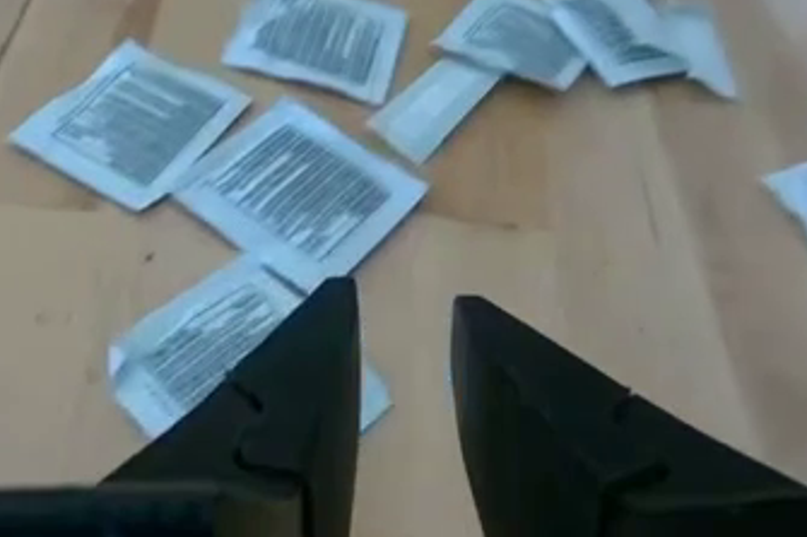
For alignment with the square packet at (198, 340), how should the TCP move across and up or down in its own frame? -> left 4.4 centimeters, down 4.5 centimeters
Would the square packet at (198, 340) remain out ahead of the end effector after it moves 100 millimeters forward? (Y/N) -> N
